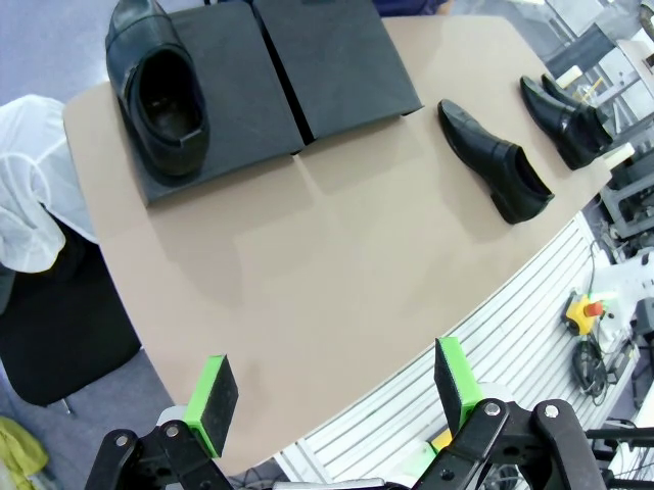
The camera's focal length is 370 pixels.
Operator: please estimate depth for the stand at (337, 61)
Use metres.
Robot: 0.506 m
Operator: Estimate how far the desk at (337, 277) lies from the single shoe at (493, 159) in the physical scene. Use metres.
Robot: 0.344 m
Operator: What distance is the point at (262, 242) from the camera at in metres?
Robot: 0.491 m
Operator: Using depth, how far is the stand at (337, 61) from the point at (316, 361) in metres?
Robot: 0.431 m
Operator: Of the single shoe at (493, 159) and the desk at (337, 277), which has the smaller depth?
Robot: The desk
